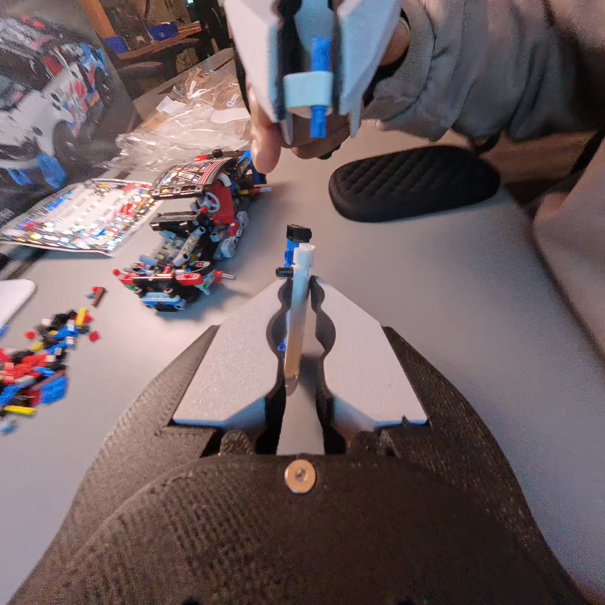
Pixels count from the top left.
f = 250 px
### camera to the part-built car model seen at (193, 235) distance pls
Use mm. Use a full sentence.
The depth of the part-built car model seen at (193, 235) is 254mm.

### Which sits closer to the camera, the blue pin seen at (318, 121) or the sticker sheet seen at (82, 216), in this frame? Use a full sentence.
For the blue pin seen at (318, 121) versus the sticker sheet seen at (82, 216), closer to the camera is the blue pin.

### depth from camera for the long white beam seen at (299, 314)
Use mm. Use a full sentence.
The long white beam seen at (299, 314) appears at a camera distance of 140mm.

